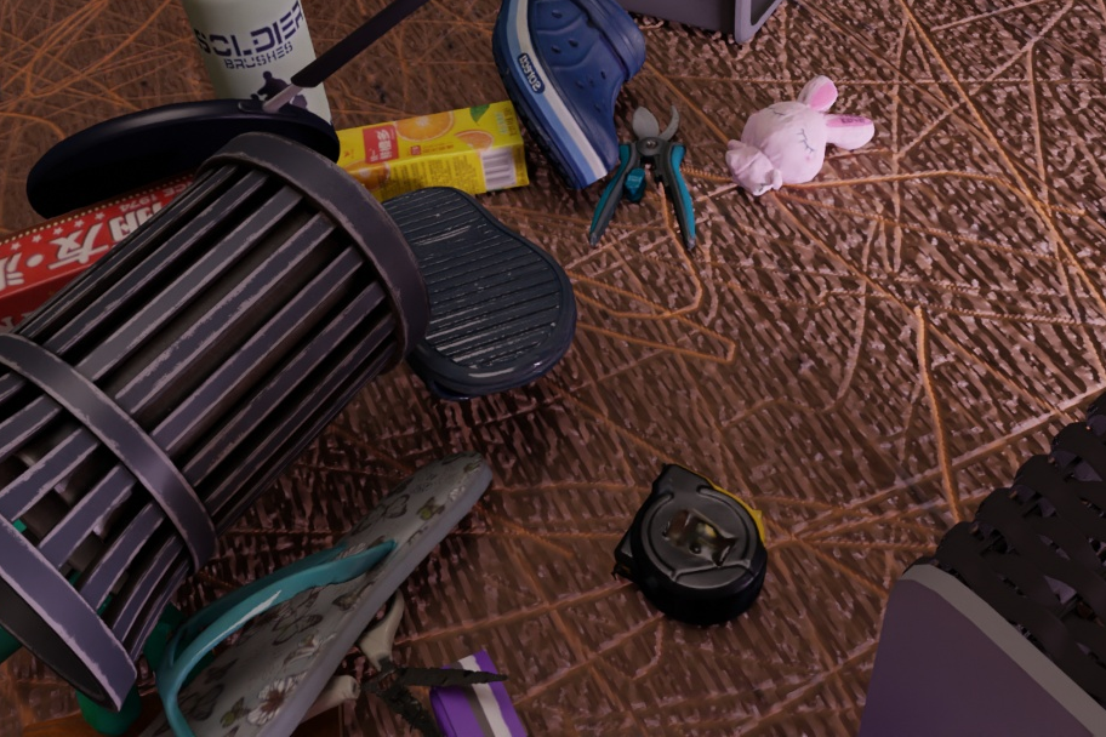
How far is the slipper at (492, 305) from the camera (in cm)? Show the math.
Opposite edges: (446, 186), (481, 396)
Real size across the line of sight ~ 13.1 cm
Size in pixels = sqrt((481 - 446)**2 + (396 - 186)**2) = 213 px
Focal length ~ 1110 px
Distance = focal length * real size / size in pixels = 1110 * 13.1 / 213 = 68.3 cm
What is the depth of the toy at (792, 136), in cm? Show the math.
Opposite edges: (751, 195), (867, 118)
Real size across the line of sight ~ 9.5 cm
Size in pixels = sqrt((867 - 751)**2 + (195 - 118)**2) = 139 px
Distance = focal length * real size / size in pixels = 1110 * 9.5 / 139 = 75.9 cm
